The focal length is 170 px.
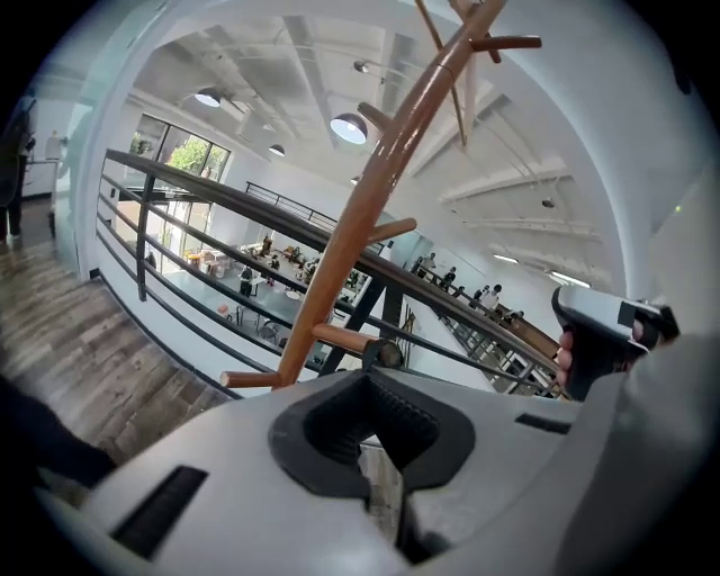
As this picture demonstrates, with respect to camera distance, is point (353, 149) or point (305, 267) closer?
point (353, 149)

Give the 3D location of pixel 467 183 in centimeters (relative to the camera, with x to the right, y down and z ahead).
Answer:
(291.5, -282.1, 382.1)

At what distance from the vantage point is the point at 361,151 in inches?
174.65

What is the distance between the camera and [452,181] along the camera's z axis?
4136mm

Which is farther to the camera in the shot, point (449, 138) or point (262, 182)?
point (262, 182)

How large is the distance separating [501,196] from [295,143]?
6.247 meters

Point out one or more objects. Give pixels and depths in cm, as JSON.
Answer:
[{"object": "low peg", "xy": [335, 336], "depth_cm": 15.0}, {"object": "rack", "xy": [362, 215], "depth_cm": 13.8}]

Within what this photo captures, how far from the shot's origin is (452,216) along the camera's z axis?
5.517 m

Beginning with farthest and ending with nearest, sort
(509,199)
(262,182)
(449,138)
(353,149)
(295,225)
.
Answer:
(262,182), (353,149), (509,199), (449,138), (295,225)

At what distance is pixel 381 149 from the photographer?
0.395 ft

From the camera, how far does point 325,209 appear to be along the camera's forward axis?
549.2 centimetres

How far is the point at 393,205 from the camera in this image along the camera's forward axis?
5.426 metres

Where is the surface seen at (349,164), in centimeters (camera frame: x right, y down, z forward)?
(-36.8, -382.2, 467.5)

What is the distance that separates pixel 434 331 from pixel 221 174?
7.958 metres

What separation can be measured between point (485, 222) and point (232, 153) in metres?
8.585

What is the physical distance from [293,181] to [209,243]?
237.61 inches

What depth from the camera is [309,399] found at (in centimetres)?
7.0

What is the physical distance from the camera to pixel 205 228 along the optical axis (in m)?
4.276
